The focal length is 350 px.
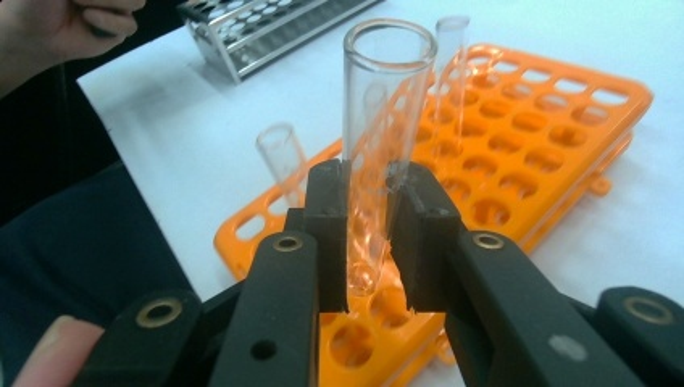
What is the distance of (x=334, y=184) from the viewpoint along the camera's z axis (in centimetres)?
9.0

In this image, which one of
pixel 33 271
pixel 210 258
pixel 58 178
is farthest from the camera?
pixel 58 178

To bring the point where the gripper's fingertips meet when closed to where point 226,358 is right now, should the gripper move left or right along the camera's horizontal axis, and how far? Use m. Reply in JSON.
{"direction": "left", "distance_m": 0.024}

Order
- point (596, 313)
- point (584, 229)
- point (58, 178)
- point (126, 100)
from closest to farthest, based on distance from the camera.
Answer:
point (596, 313) < point (584, 229) < point (126, 100) < point (58, 178)

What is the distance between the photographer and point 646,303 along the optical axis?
0.192 ft

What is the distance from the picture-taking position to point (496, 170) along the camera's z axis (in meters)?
0.187

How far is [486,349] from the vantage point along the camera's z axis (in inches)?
2.65

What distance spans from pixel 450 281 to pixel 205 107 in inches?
14.90

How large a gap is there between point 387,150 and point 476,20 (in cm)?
39.1

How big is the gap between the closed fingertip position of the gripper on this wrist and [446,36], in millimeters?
100

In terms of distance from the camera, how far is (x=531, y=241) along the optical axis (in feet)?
0.609

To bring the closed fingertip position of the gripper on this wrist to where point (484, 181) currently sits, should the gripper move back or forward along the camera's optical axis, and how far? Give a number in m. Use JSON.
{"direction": "forward", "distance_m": 0.070}

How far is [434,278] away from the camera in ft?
0.270

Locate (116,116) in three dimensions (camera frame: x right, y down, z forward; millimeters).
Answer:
(-273, -93, 423)

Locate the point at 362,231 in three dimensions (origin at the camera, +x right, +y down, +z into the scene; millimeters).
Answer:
(5, 10, 93)

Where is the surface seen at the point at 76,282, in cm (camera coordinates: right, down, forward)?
(-26.8, 9.1, 35.2)

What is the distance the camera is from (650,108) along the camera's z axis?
0.254 meters

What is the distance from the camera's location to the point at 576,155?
0.588 feet

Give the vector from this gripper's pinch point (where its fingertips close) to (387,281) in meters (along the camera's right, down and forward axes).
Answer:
(0.012, 0.033, 0.044)

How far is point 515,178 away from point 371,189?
0.423ft

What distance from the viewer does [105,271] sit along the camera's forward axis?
1.197ft

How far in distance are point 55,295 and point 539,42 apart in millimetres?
531

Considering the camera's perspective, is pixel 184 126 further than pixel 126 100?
No

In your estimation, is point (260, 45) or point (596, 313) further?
point (260, 45)

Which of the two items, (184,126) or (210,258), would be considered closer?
(210,258)

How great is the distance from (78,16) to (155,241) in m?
0.237

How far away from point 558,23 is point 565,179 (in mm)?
268
